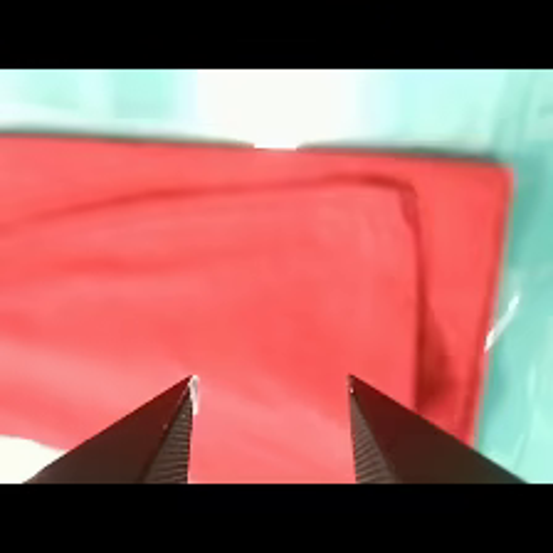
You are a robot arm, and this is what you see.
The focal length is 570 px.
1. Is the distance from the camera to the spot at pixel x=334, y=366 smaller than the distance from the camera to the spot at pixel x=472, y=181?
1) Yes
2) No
2
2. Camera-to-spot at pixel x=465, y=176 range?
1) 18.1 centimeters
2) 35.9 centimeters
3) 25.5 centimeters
1
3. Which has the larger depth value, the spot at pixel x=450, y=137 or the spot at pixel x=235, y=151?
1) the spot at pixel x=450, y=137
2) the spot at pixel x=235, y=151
2
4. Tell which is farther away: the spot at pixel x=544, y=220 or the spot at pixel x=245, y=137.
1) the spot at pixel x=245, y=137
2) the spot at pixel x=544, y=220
1
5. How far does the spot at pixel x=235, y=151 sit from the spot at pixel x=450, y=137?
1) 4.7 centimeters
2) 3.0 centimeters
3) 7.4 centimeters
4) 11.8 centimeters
3
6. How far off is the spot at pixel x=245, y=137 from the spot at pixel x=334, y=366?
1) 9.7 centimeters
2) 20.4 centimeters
1
